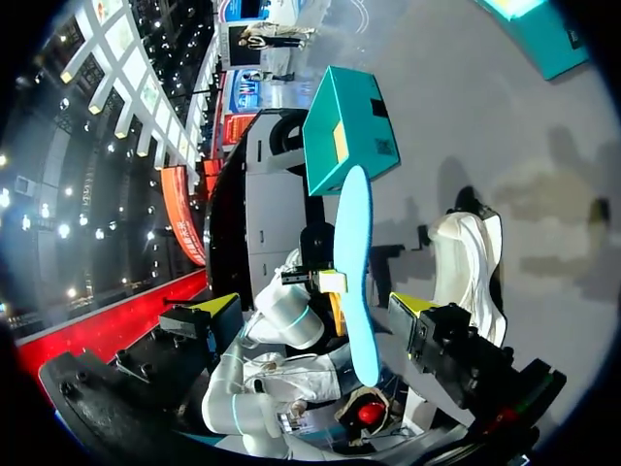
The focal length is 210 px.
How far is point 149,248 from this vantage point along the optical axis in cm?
514.9

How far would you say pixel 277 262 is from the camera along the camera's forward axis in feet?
8.512

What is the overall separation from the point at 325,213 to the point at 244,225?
74.09 inches

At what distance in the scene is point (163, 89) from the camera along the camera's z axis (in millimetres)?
4943

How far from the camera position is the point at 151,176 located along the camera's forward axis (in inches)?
208.56

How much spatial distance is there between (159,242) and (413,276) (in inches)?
296.06

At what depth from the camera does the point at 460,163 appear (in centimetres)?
28.3

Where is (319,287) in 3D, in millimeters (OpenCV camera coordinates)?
(9, 78, 245)

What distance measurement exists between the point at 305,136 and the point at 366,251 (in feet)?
2.353

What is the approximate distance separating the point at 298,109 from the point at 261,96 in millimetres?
4880

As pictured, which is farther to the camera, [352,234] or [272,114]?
[272,114]

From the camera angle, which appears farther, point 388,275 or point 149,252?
point 149,252

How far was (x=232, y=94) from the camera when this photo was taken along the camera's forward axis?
6397 millimetres

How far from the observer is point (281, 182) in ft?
8.932

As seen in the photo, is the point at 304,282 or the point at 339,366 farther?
the point at 339,366

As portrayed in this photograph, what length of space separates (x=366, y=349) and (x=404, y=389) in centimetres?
195.1

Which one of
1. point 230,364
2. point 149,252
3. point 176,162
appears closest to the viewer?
point 230,364

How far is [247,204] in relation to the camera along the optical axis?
2.578 m

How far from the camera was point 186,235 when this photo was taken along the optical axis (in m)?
6.014

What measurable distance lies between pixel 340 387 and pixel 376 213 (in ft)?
4.115

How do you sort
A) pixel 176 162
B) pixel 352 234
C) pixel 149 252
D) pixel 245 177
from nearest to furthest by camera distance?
pixel 352 234 → pixel 245 177 → pixel 149 252 → pixel 176 162

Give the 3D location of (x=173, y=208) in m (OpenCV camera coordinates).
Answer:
(-4.745, -0.543, 5.834)

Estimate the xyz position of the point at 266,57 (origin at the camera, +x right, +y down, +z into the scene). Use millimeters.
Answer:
(-1524, -5467, 5008)
